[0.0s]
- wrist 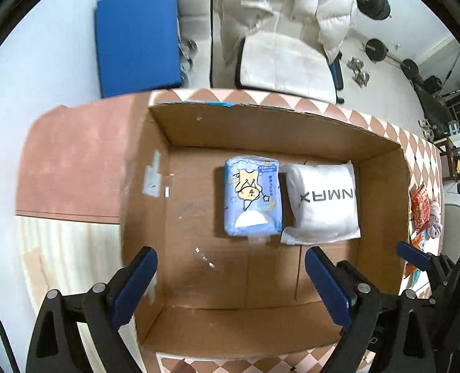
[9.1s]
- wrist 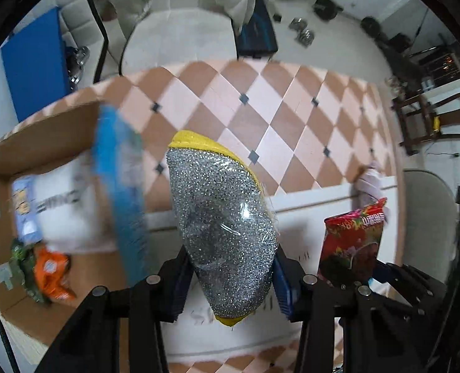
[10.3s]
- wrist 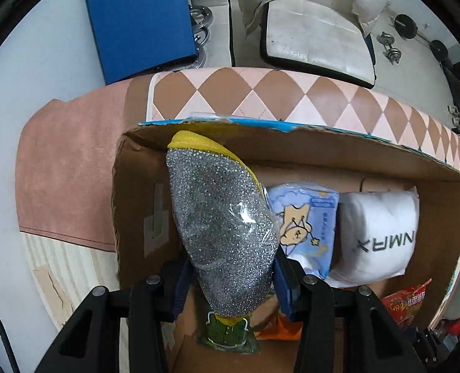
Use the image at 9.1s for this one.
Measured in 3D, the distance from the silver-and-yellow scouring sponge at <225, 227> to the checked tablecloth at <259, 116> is 0.218 m.
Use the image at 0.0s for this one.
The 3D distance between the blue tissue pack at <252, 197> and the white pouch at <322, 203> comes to 0.096 m.
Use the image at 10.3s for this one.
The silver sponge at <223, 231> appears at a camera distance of 0.093 m.
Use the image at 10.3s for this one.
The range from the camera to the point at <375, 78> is 0.456 m.
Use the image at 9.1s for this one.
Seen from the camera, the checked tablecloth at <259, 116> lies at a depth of 0.270 m.
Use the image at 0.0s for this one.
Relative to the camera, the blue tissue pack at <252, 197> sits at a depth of 0.251 m.
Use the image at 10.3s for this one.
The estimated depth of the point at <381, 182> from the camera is 0.181 m.
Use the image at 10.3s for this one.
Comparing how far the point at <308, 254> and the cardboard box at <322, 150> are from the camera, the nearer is the cardboard box at <322, 150>.
